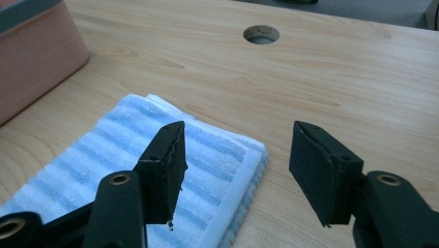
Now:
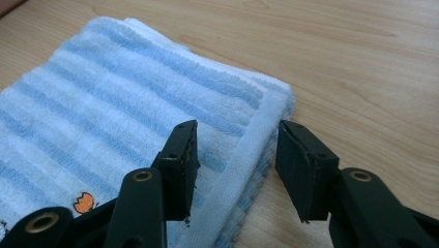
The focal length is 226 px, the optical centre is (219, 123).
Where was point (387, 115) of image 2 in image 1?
hidden
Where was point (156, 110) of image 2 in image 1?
hidden
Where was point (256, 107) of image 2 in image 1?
[241, 161]
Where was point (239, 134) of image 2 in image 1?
[230, 180]
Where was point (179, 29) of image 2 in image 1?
[186, 99]
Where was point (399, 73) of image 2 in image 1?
[341, 133]
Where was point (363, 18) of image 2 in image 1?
[318, 91]
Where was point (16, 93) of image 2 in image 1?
[76, 151]
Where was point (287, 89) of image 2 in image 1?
[262, 147]
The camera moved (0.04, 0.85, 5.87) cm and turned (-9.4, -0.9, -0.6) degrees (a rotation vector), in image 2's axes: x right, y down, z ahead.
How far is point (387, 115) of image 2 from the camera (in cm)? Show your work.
Same point in image 1: hidden, so can't triangulate
Depth ≈ 12.6 cm
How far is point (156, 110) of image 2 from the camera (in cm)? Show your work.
Same point in image 1: hidden, so can't triangulate
Depth ≈ 12.0 cm
